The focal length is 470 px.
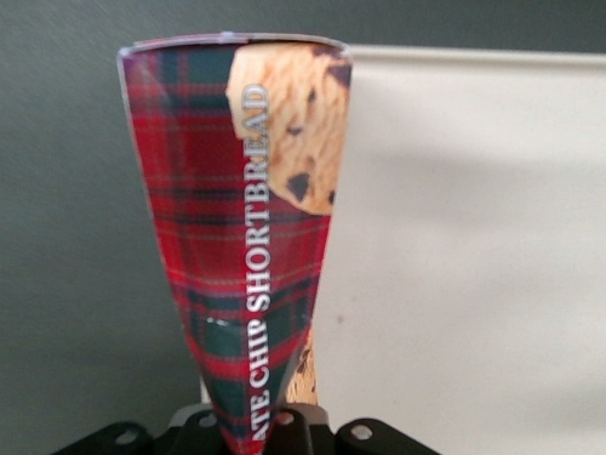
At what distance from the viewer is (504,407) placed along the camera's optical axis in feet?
0.89

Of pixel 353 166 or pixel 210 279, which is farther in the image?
pixel 353 166

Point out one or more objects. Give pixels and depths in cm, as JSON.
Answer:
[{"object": "tray", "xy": [502, 293], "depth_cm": 25.2}, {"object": "red cookie box", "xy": [243, 244], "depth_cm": 9.9}]

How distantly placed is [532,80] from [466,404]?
0.17m

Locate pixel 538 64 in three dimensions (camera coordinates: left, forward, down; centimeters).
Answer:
(-11.2, 22.5, -7.7)

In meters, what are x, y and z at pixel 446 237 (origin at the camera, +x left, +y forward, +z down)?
(-0.073, 0.241, 0.005)

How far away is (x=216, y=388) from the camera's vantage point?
0.11 m

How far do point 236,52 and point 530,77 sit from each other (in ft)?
0.61

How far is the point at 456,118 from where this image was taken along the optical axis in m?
0.23

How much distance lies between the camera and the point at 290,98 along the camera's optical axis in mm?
93

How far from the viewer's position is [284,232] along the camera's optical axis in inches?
4.01

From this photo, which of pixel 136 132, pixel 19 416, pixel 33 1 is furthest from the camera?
pixel 19 416

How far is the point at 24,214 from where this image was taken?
22.0 cm

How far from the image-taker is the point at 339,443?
0.353 ft

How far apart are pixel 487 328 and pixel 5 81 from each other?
0.875 feet

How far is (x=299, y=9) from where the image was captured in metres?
0.21

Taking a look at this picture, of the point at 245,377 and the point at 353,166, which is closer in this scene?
the point at 245,377

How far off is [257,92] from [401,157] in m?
0.15
